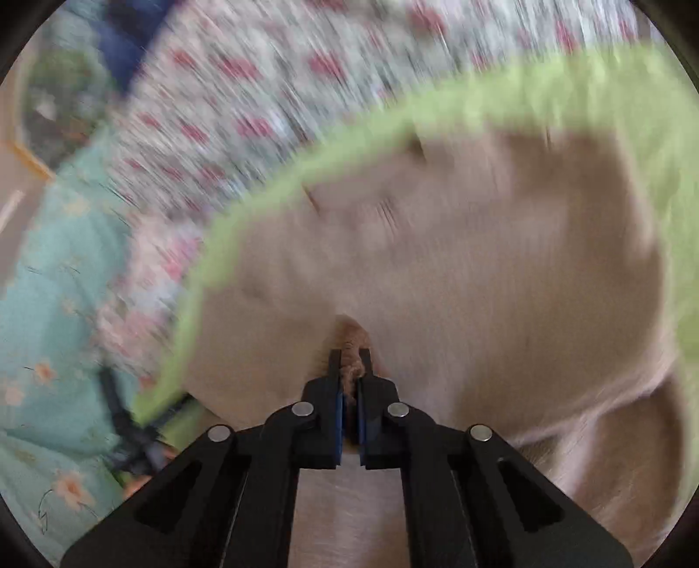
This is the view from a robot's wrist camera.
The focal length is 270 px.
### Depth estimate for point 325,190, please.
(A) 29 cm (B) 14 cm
(A)

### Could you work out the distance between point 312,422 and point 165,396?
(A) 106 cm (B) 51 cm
(B)

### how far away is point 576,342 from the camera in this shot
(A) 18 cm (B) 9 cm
(B)

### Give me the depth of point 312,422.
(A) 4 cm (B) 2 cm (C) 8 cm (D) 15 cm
(C)

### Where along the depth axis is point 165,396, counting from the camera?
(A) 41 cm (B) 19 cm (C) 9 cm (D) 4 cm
(A)

